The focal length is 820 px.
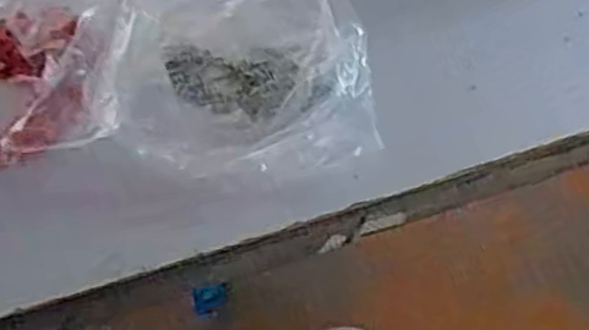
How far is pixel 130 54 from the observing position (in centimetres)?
79.1

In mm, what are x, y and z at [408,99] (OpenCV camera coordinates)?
(147, -85, 1052)

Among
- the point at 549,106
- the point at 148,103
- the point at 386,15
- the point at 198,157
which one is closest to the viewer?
the point at 198,157

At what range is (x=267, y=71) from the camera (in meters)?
0.780

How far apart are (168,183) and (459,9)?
473mm

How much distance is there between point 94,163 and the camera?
69.3cm

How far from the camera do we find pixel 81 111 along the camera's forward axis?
724mm

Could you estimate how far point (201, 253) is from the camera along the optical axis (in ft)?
2.132

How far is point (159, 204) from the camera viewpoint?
684mm

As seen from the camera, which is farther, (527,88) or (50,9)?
(527,88)

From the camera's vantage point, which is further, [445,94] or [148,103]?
[445,94]

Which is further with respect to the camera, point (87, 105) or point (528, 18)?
point (528, 18)

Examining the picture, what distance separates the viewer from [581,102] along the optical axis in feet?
3.533

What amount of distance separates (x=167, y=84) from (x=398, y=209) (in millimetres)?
258

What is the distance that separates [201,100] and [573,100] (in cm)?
54.8

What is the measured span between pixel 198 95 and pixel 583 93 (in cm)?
55.6

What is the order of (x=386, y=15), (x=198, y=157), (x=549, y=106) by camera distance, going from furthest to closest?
(x=549, y=106)
(x=386, y=15)
(x=198, y=157)

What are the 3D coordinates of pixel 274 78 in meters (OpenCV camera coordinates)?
(-0.018, -0.081, 0.770)

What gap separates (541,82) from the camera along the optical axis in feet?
3.442

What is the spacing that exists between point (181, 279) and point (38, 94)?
23.2 cm

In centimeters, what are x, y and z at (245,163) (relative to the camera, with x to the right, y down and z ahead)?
(-4.0, -0.2, 66.9)

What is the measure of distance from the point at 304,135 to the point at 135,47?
0.724 ft

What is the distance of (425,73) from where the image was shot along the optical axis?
103.1cm
